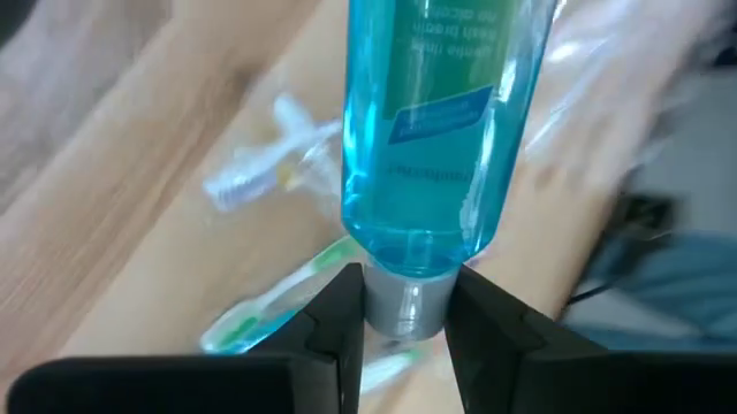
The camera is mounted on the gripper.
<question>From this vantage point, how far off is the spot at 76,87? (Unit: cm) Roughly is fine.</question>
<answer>About 15 cm</answer>
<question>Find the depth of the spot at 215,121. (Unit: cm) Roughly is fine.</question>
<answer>About 18 cm</answer>
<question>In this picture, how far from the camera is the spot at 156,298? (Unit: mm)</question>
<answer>About 173 mm</answer>
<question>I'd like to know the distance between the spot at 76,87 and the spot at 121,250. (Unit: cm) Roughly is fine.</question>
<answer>About 7 cm</answer>
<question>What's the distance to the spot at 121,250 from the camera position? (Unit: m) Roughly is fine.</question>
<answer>About 0.16 m</answer>
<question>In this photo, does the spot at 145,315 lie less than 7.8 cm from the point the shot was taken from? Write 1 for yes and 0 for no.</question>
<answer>0</answer>
